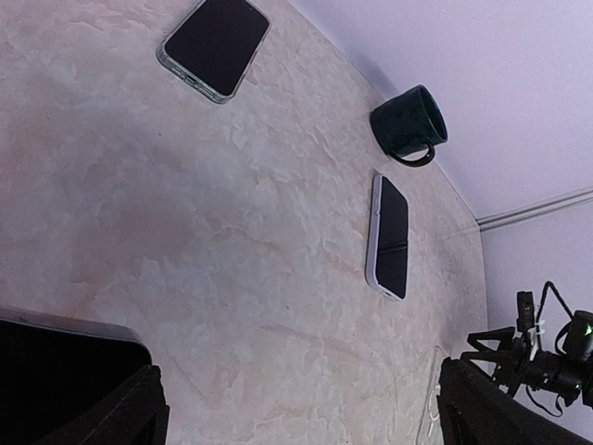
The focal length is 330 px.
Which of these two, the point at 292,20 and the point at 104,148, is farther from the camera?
the point at 292,20

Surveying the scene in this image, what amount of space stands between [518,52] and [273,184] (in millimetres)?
475

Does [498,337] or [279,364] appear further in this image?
[498,337]

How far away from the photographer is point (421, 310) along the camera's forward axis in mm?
420

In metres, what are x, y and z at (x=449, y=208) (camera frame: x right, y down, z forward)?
(0.317, -0.031, 0.632)

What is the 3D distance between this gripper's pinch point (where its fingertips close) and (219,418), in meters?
0.126

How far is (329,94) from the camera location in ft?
1.261

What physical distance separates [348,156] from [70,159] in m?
0.294

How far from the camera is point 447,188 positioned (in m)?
0.653

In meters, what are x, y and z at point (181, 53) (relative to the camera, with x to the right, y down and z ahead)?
(-0.090, -0.131, 0.219)

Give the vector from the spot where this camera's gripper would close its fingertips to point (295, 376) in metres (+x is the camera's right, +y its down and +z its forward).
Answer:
(-0.003, 0.069, 0.142)

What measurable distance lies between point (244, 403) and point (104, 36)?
27.8cm

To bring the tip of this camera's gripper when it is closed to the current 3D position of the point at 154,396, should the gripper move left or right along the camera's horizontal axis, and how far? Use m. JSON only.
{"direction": "left", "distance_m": 0.047}

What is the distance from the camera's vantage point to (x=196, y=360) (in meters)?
0.184

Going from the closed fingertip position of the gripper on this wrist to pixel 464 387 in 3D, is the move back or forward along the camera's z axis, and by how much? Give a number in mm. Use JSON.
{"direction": "back", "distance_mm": 18}

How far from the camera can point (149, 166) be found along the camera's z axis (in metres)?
0.194

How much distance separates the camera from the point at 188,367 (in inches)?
7.02

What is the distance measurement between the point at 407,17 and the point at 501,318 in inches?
29.80

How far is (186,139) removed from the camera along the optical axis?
8.65 inches

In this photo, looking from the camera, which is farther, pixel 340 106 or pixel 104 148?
pixel 340 106

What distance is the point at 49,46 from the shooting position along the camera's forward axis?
15.0 centimetres

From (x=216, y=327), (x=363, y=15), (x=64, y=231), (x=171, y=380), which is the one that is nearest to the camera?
(x=64, y=231)

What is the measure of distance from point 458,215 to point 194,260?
635mm

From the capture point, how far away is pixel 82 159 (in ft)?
0.528

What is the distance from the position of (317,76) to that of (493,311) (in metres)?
0.765

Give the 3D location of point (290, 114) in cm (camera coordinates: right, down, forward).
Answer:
(-0.7, -10.8, 31.4)

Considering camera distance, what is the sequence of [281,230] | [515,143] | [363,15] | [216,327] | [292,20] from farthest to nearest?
[515,143] > [363,15] > [292,20] > [281,230] > [216,327]
